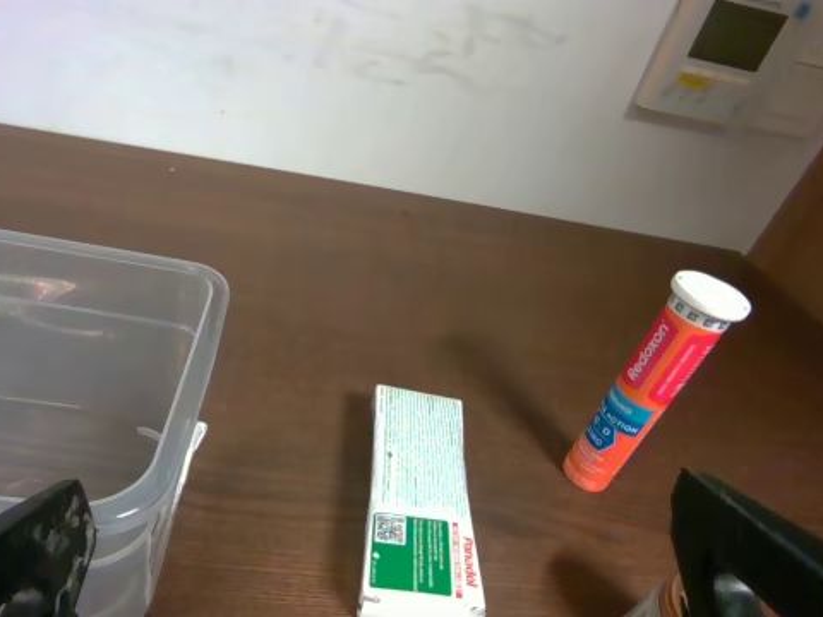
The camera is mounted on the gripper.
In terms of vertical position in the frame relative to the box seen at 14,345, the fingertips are further down.
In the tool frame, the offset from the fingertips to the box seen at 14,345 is 172 mm left, 60 mm down and 169 mm forward.
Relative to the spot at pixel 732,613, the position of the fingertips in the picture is higher.
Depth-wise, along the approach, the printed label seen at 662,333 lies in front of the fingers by 164 mm.
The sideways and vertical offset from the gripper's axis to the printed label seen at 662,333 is 144 mm right and 50 mm down.
